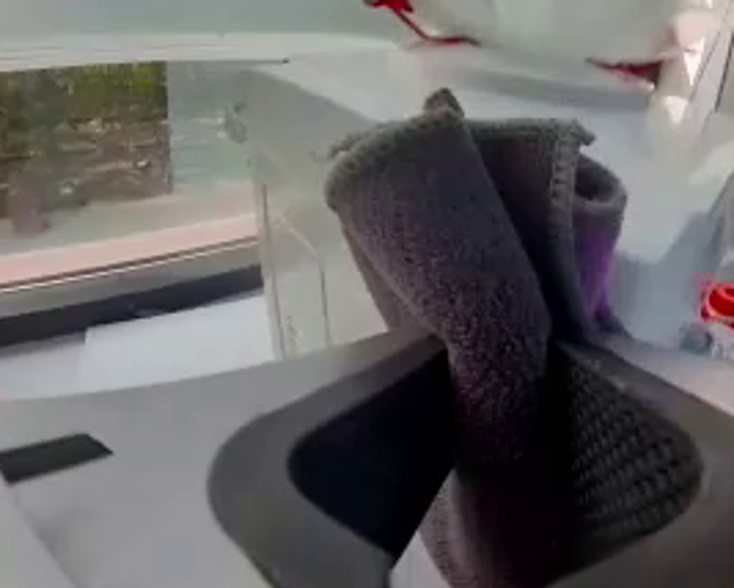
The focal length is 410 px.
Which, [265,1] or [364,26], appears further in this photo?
[364,26]

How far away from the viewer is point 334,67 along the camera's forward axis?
8.89 inches

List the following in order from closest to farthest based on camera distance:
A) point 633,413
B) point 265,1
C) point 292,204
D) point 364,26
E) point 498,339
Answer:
point 633,413
point 498,339
point 292,204
point 265,1
point 364,26

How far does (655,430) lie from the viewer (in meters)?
0.069

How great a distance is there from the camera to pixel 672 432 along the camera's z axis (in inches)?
2.54

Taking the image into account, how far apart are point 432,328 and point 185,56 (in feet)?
2.189

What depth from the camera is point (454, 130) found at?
0.280ft

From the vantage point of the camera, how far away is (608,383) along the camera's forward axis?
3.16 inches

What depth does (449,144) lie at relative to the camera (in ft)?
0.282

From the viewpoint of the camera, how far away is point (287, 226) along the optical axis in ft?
0.924

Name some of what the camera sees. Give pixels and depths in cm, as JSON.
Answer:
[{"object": "grey cloth", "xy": [463, 265], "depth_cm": 9.2}]

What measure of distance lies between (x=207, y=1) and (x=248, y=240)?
0.425m

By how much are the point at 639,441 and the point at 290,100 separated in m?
0.220

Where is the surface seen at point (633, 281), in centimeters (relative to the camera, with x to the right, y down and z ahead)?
(7.0, 0.1, 10.0)

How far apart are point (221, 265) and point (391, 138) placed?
71.9cm

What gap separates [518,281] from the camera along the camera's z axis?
0.091 metres

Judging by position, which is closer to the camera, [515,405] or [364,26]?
[515,405]

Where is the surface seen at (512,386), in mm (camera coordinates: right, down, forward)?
(34, 24, 102)
